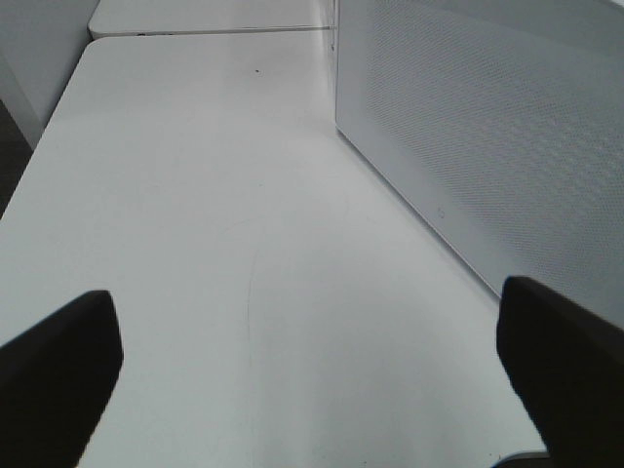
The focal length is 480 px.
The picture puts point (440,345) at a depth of 37.9 cm.
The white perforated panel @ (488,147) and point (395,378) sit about 18.2 cm from each other.
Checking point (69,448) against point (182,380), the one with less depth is point (69,448).
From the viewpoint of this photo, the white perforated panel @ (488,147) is 34.0 cm away.
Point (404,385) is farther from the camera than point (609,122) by 10.6 cm.
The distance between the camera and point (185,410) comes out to 35.0 cm.
